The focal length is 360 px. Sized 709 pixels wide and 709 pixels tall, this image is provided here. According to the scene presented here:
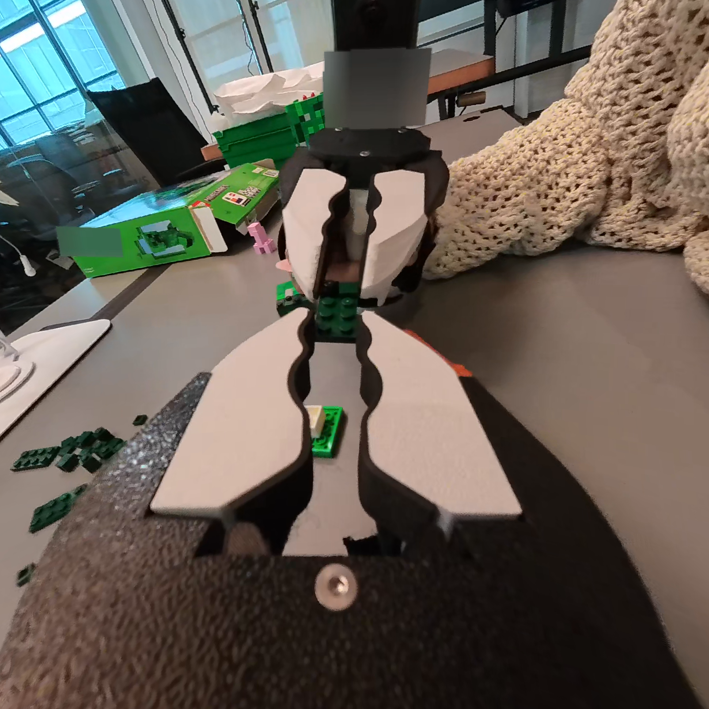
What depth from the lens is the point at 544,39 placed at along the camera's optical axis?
9.355ft

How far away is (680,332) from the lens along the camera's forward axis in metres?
0.21

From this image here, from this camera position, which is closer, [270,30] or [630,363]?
[630,363]

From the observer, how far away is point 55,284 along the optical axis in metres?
2.86

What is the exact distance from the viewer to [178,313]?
393 mm

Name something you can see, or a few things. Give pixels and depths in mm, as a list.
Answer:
- table [552,373]: 212 mm

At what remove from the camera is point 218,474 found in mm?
68

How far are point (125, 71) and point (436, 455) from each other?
4.95 meters

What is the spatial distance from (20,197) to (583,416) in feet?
13.28

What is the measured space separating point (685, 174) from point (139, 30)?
191.00 inches

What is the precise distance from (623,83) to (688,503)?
23.1 cm

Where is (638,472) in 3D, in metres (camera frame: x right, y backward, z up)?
(0.120, -0.162, -0.050)

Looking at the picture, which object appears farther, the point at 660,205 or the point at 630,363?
the point at 660,205

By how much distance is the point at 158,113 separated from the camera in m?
1.35

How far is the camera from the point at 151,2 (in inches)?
126.72

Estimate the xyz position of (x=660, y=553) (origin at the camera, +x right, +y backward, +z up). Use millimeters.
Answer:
(110, -140, -72)

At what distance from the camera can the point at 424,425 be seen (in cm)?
8.2

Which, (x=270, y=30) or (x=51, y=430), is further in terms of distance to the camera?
(x=270, y=30)
